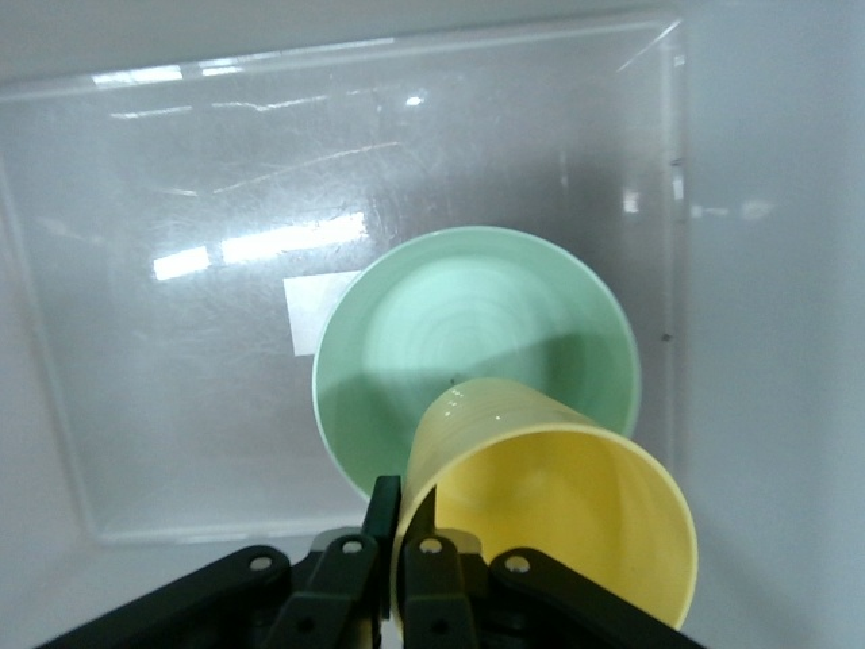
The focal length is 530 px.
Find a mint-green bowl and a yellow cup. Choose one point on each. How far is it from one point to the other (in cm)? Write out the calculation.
Mint-green bowl: at (464, 303), depth ≈ 23.8 cm
Yellow cup: at (521, 469), depth ≈ 23.0 cm
Gap in the image plane ≈ 7.7 cm
Depth gap = 23.8 − 23.0 = 0.8 cm
Straight-line distance = √(gap in the image plane² + depth gap²) = √(7.7² + 0.8²) = 7.7 cm
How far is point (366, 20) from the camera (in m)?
0.198
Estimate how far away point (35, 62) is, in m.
0.205
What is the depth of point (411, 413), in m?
0.246
